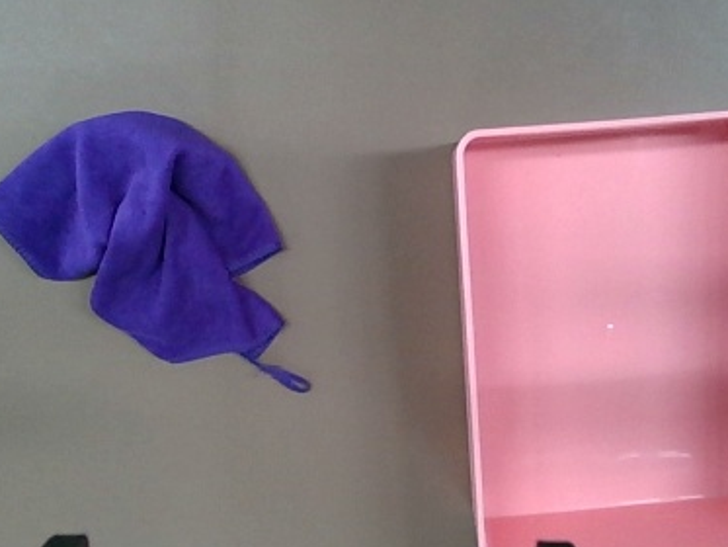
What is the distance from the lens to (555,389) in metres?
0.588

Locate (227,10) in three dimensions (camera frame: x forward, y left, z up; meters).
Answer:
(0.537, 0.097, 0.186)

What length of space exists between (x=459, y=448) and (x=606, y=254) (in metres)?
0.189

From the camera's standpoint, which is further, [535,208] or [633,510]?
[633,510]

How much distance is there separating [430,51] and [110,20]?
0.229 meters

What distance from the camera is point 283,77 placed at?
54.6 cm

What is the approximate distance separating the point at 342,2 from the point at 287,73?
0.205ft

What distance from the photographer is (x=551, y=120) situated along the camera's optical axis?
0.553 m

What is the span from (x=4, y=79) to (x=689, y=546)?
23.93 inches

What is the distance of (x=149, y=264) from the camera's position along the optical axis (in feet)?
1.803

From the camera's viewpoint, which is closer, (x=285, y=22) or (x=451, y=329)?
(x=285, y=22)

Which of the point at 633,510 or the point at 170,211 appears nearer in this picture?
the point at 170,211

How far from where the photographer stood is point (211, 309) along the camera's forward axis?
22.26 inches

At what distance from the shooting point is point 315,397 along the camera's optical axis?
593 mm

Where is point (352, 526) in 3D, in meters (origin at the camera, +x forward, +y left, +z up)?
(0.614, 0.010, -0.206)

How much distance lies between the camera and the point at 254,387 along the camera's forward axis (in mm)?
592

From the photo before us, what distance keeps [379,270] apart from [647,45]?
0.832ft

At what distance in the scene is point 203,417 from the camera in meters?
0.596

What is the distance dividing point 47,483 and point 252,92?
35.1cm

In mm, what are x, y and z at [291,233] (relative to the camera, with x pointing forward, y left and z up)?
(569, 54, 30)

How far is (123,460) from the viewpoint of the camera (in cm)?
60.2
